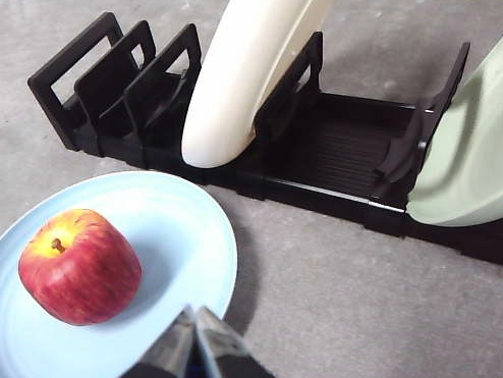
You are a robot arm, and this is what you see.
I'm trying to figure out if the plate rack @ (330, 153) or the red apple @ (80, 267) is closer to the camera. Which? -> The red apple
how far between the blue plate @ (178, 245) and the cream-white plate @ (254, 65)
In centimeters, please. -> Roughly 14.3 cm
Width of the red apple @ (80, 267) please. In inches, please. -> Roughly 2.8 in
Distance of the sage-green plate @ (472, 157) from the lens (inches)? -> Roughly 11.9 in
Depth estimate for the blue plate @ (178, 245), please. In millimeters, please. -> Roughly 339 mm
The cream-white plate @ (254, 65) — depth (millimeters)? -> Roughly 243 mm
